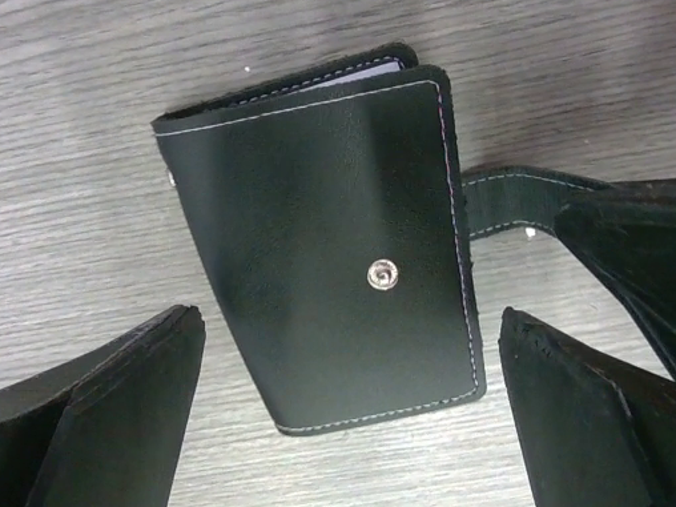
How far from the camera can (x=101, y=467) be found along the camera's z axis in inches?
3.63

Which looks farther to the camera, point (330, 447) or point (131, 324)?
point (330, 447)

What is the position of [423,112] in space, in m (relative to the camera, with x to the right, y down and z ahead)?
(0.021, -0.034, 0.127)

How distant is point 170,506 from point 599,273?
191mm

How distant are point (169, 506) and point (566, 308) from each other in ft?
0.58

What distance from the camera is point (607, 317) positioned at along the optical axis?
0.17 meters

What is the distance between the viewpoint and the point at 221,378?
0.617 ft

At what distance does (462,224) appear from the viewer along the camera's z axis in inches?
5.49

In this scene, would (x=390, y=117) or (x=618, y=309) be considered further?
(x=618, y=309)

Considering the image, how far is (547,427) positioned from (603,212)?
0.05m

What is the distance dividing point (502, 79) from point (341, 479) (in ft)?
0.53

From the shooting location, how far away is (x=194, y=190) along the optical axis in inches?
5.48

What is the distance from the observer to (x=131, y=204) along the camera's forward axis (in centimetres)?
16.0

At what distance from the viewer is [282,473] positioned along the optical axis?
20.8 centimetres

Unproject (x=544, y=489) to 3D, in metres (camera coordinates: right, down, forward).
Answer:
(0.046, 0.053, 0.113)

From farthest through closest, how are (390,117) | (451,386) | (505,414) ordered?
(505,414)
(451,386)
(390,117)

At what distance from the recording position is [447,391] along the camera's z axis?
0.16 meters

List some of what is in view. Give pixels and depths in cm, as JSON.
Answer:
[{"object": "credit cards", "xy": [385, 71], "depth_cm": 13.6}]
